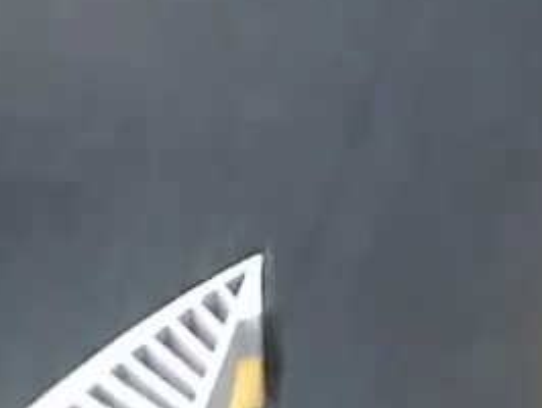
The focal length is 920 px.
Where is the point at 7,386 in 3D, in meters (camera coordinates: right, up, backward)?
(-0.068, -0.047, -0.250)

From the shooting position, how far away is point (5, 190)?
10.73 inches

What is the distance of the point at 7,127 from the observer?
0.920 ft

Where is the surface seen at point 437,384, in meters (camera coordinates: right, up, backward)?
(0.043, -0.047, -0.244)

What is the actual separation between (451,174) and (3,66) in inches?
5.55

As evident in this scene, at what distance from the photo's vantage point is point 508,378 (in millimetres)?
244

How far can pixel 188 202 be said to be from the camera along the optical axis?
0.27m

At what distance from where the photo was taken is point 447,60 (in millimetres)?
285

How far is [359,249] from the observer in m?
0.26

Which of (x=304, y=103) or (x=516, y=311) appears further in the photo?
(x=304, y=103)

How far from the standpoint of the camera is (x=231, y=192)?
0.27 m

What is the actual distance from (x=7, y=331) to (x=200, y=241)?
0.06m

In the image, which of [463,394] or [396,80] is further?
[396,80]

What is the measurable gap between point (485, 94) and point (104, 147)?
116 mm

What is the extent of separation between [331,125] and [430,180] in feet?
0.11

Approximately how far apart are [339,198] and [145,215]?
56 mm

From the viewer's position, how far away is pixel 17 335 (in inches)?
10.05

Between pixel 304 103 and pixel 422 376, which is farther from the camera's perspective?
pixel 304 103

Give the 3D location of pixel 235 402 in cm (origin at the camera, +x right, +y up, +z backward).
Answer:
(-0.4, -2.3, -11.0)

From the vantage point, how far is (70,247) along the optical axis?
0.868 ft

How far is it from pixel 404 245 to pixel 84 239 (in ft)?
0.29
